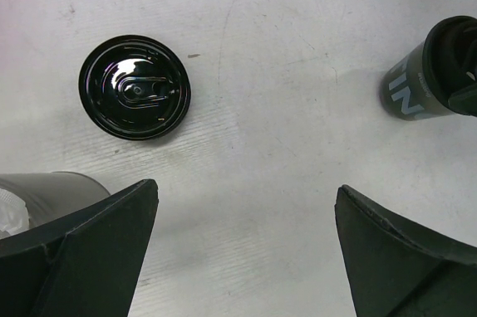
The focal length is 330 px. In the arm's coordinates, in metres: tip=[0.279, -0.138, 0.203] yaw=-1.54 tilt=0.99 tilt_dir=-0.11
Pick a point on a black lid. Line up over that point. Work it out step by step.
Black lid: pixel (135, 90)
Where the gripper would land: (216, 186)
Gap right in the picture: about -0.075 m
Gap up in the picture: about 0.083 m
Picture right, in the arm's axes = (cos(yaw), sin(yaw)) = (cos(-1.54), sin(-1.54)) = (0.031, -1.000)
Picture up, in the arm's axes = (-sin(yaw), cos(yaw)) = (1.000, 0.031)
Move = gap right * picture right + gap up * picture up = -0.075 * (0.031, -1.000) + 0.083 * (1.000, 0.031) = (0.081, 0.078) m
New position = tip + move = (0.279, -0.138) + (0.081, 0.078) = (0.360, -0.060) m
Length of the move = sqrt(0.081^2 + 0.078^2) = 0.112 m
Already lined up (within 0.02 m)? 0.112 >= 0.02, so no
